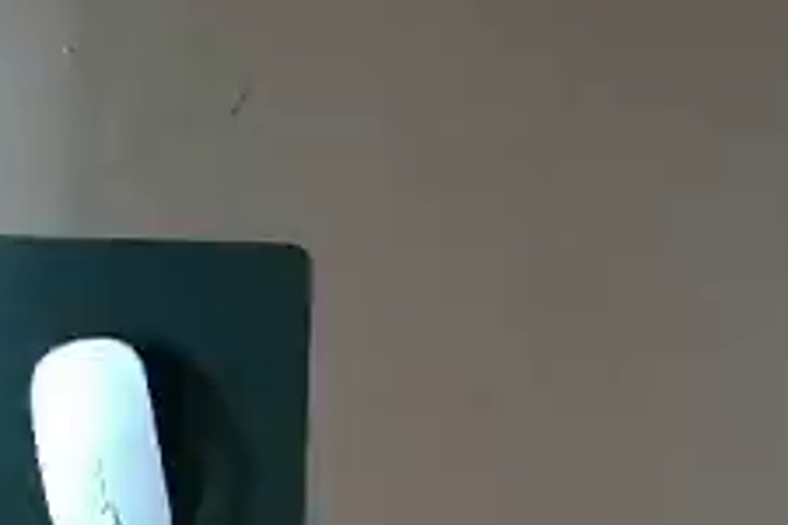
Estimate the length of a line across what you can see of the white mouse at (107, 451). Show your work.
Physical span ~ 5.6 cm
Edges: (41, 462), (159, 443)
Span in the image = sqrt((159 - 41)**2 + (462 - 443)**2) = 120 px
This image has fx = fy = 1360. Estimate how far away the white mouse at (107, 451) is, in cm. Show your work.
Depth = focal length * physical span / span in the image = 1360 * 5.6 / 120 = 63.5 cm
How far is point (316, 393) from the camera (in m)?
0.67
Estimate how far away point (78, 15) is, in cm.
65.7
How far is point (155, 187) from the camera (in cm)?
66.2
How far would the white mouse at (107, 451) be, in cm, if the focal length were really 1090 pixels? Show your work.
Depth = focal length * physical span / span in the image = 1090 * 5.6 / 120 = 50.9 cm
